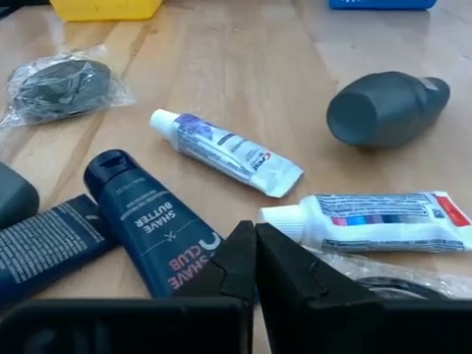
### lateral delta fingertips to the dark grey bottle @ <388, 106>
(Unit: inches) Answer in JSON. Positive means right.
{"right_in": 3.2}

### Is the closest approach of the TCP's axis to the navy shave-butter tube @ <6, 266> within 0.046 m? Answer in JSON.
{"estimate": false}

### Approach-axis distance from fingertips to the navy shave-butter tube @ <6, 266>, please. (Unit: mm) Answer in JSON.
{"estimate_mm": 16}

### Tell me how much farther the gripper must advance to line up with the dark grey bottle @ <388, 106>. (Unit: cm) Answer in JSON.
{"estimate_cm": 8.3}

